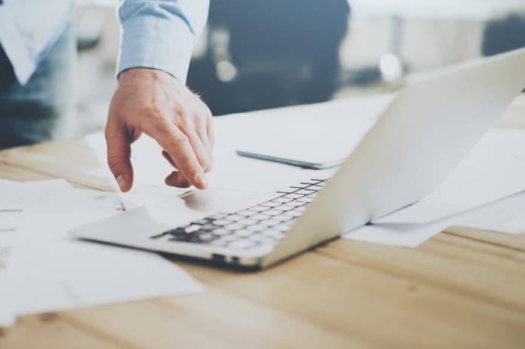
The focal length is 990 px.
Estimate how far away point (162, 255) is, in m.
0.980
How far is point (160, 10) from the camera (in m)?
1.401
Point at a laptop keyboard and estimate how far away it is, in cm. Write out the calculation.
Pixel: (250, 221)
Edges: (151, 237), (324, 183)
Size in pixels = √((324 − 151)² + (237 − 183)²) = 181 px
Physical size ≈ 18.8 cm
Depth = focal length × physical size ÷ size in pixels = 990 × 18.8 ÷ 181 = 102.8 cm
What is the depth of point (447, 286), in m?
0.922
